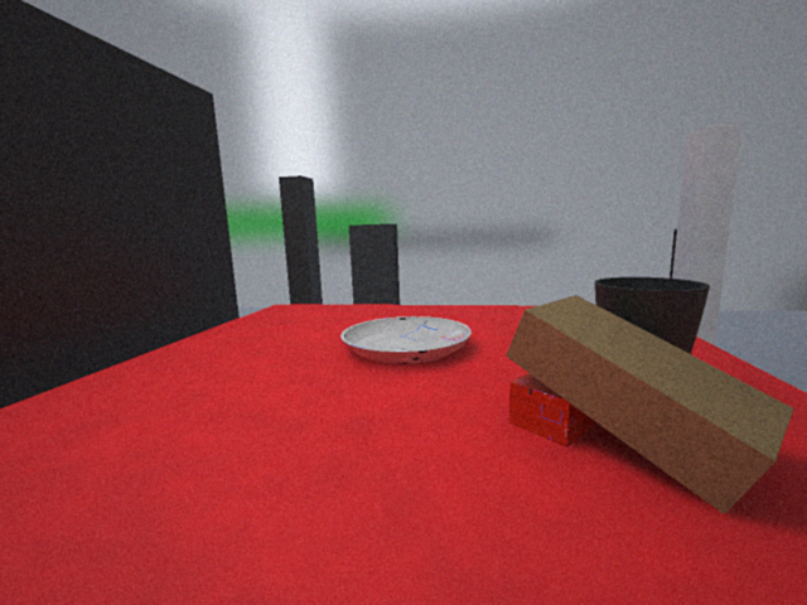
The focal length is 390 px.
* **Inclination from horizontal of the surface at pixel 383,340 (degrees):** 0
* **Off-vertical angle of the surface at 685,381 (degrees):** 68
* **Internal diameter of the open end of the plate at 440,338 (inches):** 7.2
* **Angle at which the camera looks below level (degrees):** 11
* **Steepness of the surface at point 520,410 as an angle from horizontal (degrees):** 90
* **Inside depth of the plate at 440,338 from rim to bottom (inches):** 0.7
